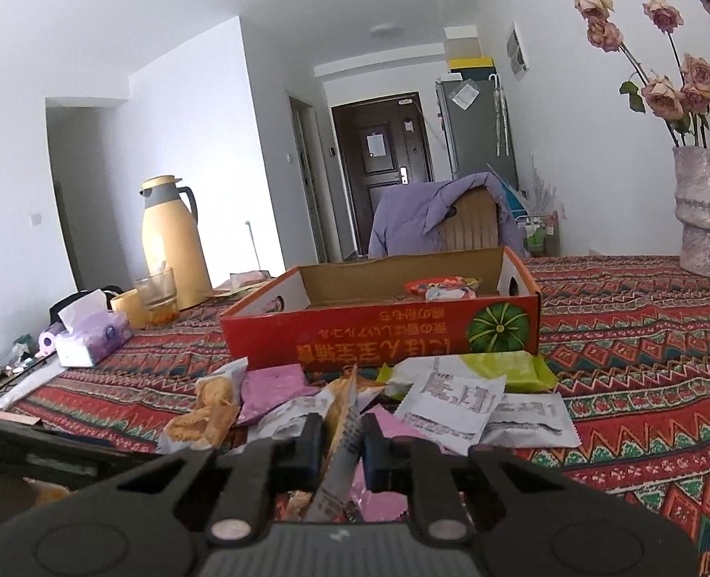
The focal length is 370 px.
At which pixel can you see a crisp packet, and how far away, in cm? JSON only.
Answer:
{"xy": [342, 408], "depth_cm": 11.9}

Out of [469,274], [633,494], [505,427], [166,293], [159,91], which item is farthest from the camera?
[159,91]

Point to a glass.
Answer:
[157,294]

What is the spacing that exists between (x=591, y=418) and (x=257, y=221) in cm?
297.1

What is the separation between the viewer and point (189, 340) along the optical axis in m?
0.55

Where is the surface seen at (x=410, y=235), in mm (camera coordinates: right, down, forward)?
(195, -189, 1290)

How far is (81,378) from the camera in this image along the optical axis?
1.530 ft

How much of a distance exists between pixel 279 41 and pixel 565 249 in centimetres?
338.8

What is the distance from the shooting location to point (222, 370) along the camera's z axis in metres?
0.34

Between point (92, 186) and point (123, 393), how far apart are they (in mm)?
4040

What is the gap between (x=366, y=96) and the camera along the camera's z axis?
4445 millimetres

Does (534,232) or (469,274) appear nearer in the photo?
(469,274)

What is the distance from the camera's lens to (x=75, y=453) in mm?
117

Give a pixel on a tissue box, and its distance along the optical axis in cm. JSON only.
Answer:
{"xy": [92, 339], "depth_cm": 51.3}

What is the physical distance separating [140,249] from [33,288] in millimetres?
1388

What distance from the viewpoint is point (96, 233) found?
11.014 feet

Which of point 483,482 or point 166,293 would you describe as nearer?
point 483,482

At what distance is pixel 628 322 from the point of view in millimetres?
357

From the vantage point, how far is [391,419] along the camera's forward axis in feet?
0.80

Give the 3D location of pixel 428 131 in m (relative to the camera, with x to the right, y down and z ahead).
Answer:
(0.949, -2.054, 4.436)

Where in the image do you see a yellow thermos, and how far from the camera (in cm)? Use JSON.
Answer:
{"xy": [172, 245], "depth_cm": 74.1}
